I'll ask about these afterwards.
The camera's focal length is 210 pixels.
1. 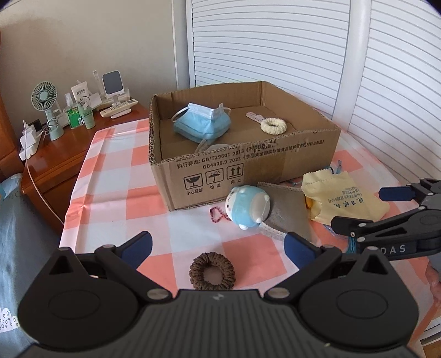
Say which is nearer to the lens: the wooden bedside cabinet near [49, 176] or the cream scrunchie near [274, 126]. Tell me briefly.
The cream scrunchie is closest.
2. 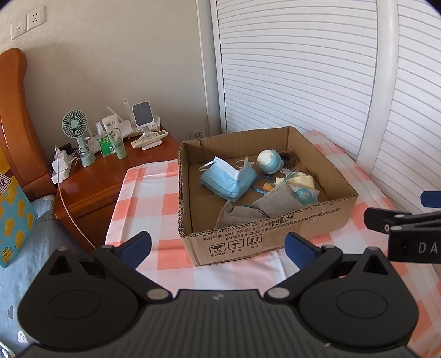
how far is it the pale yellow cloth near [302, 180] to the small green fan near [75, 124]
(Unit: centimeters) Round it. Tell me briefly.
About 70 cm.
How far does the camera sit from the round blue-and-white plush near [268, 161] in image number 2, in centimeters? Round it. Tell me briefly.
Depth: 36 cm.
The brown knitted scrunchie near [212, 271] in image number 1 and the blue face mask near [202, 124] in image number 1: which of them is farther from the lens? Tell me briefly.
Looks like the blue face mask.
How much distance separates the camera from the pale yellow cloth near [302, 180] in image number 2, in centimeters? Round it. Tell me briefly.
Looks like 33 cm.
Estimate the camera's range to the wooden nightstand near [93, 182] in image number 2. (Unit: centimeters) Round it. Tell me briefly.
55 cm from the camera.
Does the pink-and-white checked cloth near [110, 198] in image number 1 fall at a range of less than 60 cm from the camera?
Yes.
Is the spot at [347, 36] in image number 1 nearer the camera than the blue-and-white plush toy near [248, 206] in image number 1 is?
No.
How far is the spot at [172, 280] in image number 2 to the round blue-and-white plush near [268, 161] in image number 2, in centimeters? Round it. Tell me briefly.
Roughly 26 cm in a straight line.
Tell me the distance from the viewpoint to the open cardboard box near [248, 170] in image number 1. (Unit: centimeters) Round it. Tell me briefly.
Close to 23 cm.
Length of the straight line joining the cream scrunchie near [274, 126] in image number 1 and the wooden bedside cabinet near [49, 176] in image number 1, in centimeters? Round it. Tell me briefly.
They're about 55 cm apart.
